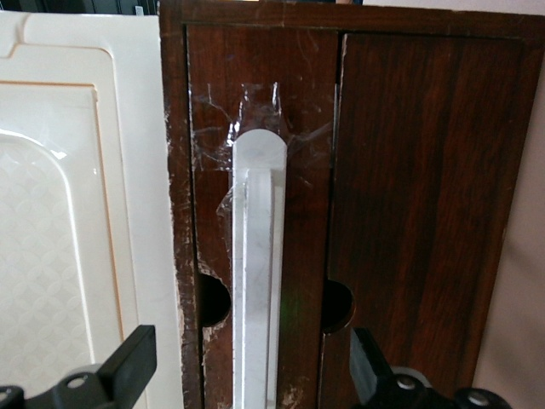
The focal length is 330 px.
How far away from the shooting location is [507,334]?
0.21 meters

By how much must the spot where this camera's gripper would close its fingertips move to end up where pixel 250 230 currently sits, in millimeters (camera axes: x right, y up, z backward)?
(0, 42, 0)

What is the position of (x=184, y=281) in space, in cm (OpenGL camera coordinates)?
(-5.7, -4.5, -20.7)

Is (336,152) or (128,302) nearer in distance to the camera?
(336,152)

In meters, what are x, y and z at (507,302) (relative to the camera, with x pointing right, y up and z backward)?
(0.150, -0.060, -0.211)

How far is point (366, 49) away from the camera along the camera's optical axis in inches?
6.85

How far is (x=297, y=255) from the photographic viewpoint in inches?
8.12

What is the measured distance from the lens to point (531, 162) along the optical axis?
192mm

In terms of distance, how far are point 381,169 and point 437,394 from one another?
0.12m

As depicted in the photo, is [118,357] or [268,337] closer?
[118,357]

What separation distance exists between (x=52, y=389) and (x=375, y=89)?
18.9 centimetres

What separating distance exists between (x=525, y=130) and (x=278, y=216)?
0.501 ft

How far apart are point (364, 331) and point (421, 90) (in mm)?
132

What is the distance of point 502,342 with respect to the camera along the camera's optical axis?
0.22 metres

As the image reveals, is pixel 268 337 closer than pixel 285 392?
Yes

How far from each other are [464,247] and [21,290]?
290 millimetres

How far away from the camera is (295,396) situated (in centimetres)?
23.9

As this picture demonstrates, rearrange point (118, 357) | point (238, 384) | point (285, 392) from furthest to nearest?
point (285, 392)
point (238, 384)
point (118, 357)

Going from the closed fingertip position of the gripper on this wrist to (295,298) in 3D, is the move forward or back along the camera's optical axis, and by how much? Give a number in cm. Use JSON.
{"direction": "forward", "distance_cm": 5.1}

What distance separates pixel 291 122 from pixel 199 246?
92mm

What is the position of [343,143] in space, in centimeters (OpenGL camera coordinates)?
(3.9, 3.7, -18.7)

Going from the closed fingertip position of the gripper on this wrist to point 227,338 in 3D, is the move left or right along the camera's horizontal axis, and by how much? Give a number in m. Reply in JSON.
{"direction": "left", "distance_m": 0.020}

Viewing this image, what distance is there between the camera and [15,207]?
0.659 feet

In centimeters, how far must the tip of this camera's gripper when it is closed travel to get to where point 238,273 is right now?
4.1

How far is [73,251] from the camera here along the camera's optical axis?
21.0cm

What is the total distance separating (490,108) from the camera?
186 millimetres

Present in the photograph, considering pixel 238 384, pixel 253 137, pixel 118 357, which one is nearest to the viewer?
pixel 118 357
